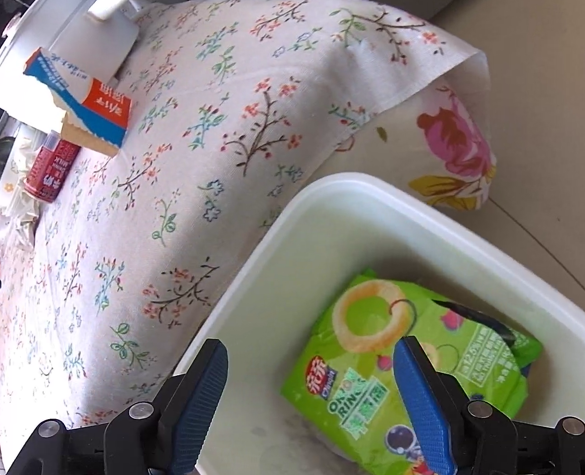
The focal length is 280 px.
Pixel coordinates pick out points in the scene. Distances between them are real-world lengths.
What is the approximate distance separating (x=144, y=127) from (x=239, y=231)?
157mm

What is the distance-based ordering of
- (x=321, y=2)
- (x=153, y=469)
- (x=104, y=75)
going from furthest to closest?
(x=104, y=75) > (x=321, y=2) > (x=153, y=469)

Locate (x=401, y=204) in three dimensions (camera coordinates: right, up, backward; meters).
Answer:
(0.059, 0.018, -0.165)

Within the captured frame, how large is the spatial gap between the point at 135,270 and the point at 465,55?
26.4 cm

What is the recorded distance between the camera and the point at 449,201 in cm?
26.0

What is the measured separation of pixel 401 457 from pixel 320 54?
278 millimetres

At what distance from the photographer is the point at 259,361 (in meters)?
0.232

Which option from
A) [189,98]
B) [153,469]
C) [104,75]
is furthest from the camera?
[104,75]

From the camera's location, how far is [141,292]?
0.627ft

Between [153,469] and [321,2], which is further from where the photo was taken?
[321,2]

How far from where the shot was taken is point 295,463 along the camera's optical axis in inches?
8.66

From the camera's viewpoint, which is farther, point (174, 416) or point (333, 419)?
point (333, 419)

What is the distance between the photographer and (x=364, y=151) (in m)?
0.194

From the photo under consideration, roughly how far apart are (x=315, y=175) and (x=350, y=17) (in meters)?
0.108

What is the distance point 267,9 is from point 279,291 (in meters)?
0.224

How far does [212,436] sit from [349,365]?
4.77 inches

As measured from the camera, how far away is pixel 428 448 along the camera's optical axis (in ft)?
0.218

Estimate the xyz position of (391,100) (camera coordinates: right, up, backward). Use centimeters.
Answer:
(6.0, 8.5, -17.8)

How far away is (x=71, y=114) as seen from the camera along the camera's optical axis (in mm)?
219

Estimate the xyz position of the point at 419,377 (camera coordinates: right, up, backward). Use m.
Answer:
(0.036, -0.041, -0.081)

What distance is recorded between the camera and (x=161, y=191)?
0.671 ft

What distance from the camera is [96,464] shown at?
5.4cm
